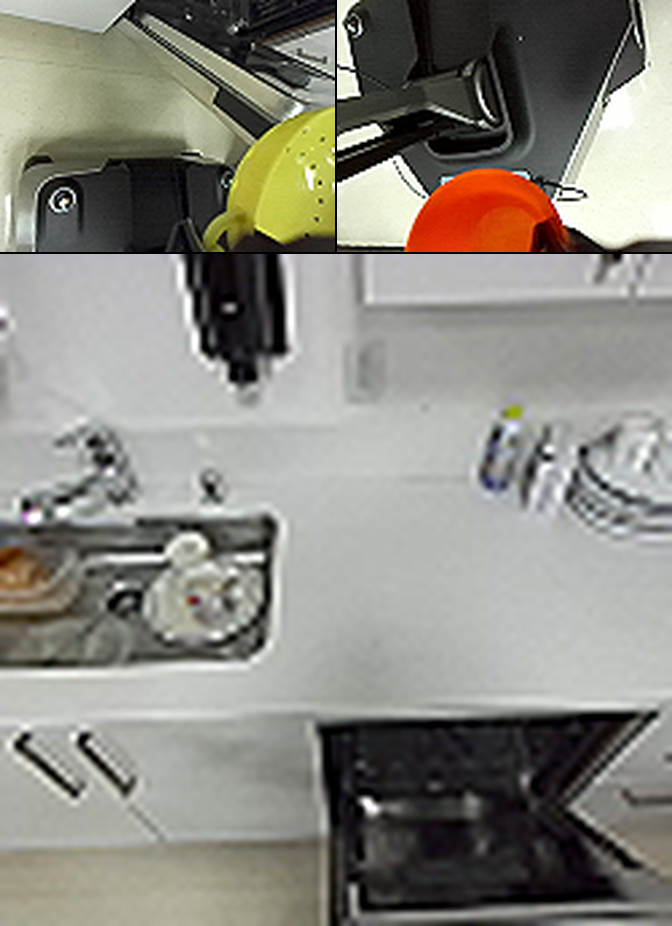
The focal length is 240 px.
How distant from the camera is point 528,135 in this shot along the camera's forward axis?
0.43m

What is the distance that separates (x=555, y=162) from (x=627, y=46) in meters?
0.22

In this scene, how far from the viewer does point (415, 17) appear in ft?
1.82

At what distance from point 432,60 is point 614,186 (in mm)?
606

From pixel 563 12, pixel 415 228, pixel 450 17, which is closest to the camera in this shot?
pixel 415 228

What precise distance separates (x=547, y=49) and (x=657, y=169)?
491 millimetres

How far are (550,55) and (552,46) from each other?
0.01m

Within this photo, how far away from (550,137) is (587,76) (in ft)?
0.39

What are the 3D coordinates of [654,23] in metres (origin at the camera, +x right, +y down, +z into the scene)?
(0.363, -0.250, 0.567)

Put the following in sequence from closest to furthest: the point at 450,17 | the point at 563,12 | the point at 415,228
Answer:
the point at 415,228
the point at 563,12
the point at 450,17

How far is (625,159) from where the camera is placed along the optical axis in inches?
26.35

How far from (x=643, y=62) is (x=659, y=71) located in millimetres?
222

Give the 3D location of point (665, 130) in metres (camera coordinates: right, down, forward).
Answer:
(0.421, 0.011, 0.613)

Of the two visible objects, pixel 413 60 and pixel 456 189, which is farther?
pixel 413 60

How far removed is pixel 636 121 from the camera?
636 millimetres

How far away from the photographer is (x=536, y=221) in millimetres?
155

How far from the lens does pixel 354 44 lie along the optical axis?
637 millimetres

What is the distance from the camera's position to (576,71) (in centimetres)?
38.7

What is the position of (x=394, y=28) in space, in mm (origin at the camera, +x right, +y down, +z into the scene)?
(-252, -226, 569)

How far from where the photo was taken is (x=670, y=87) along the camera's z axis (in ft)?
1.92

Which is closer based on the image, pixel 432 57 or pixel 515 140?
pixel 515 140

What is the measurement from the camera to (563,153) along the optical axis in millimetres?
411

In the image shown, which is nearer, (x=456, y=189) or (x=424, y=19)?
(x=456, y=189)
